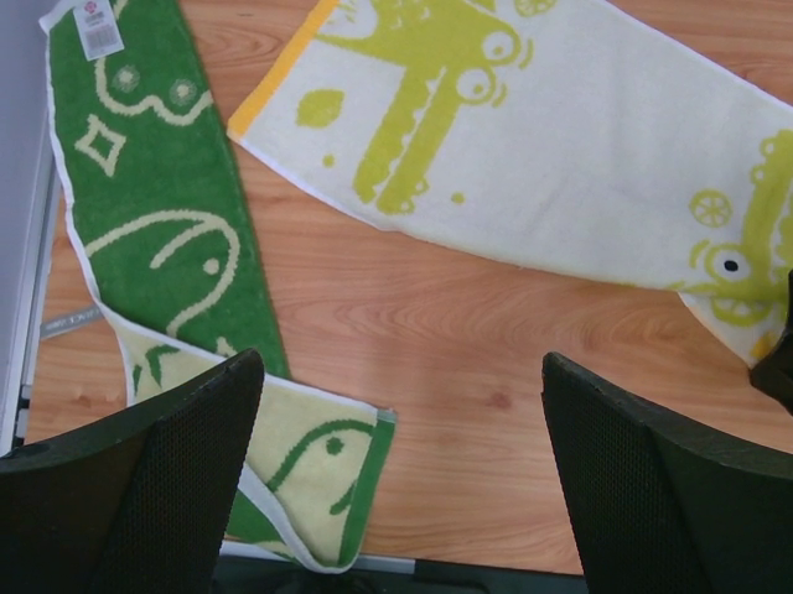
Distance the end effector must still advance to draw level with the yellow hem at column 257, row 99? Use inches.
About 10.7 inches.

I need to center on the white tag. Shift left or right?
Left!

Side offset from my fingertips to the yellow hem at column 257, row 99? Use inches.
Maybe 4.4 inches left.

How far is it, along the gripper's heading, from the fingertips to the white tag? Use inches.
12.2 inches or so.

